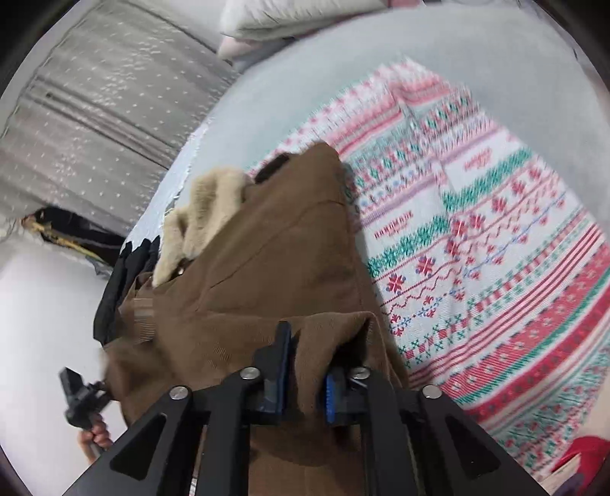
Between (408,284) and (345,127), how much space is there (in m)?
0.217

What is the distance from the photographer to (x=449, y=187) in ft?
0.531

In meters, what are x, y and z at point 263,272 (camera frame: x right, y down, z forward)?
(-0.037, 0.005, 0.203)

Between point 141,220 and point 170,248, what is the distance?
1121 millimetres

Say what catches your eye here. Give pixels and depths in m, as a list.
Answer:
- blanket (477, 247): 0.135 m

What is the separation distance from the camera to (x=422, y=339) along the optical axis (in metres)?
0.143

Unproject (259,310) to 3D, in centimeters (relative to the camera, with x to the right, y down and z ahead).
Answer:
(-3.9, 3.6, 19.2)

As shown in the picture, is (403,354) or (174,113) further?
(174,113)

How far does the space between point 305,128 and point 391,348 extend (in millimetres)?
326

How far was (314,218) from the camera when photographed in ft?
0.630

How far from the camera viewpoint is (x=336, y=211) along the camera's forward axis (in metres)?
0.193

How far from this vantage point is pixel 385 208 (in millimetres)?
196

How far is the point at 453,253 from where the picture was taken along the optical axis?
0.481 ft

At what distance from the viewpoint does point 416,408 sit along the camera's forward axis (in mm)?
61

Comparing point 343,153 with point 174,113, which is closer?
point 343,153

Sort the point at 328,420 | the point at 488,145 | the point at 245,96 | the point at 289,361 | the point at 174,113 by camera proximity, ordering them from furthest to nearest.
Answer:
the point at 174,113 > the point at 245,96 > the point at 488,145 > the point at 289,361 > the point at 328,420

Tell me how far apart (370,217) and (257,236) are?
0.106 m

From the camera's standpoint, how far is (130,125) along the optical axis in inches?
54.94
